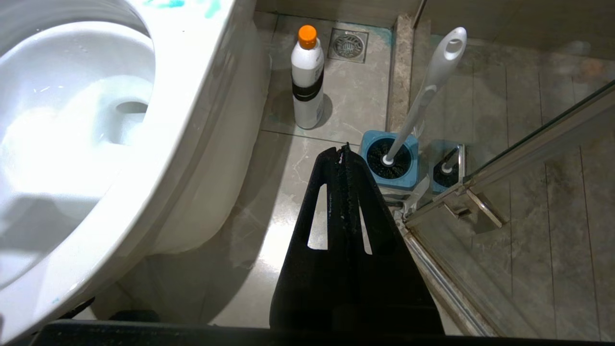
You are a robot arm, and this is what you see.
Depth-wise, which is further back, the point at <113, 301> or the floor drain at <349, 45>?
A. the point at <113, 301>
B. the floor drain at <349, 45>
B.
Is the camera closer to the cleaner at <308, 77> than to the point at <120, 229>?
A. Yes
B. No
B.
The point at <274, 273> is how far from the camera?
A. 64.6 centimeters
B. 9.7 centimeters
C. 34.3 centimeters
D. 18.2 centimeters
A.
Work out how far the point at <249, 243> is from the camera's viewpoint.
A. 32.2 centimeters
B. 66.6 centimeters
B.
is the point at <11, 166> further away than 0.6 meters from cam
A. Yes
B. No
B.
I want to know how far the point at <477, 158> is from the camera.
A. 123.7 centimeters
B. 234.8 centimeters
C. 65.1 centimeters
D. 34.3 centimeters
D.
